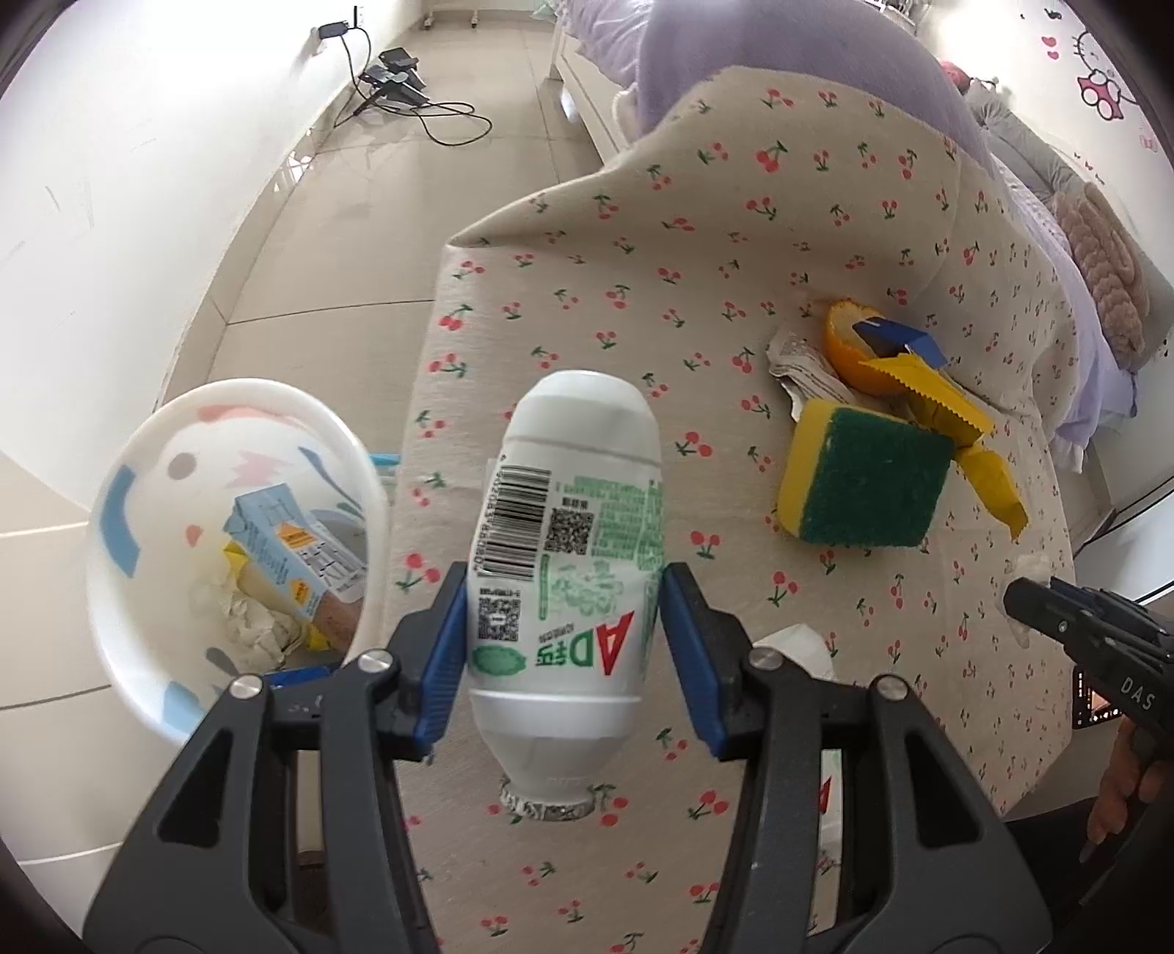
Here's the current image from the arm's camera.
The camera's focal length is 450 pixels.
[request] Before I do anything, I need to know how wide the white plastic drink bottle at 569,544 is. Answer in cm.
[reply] about 4.6 centimetres
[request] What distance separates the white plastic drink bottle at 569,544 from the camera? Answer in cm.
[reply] about 10.5 centimetres
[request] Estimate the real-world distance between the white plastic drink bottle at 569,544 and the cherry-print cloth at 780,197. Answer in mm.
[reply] about 204 millimetres
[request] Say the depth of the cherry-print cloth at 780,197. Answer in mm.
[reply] about 183 millimetres
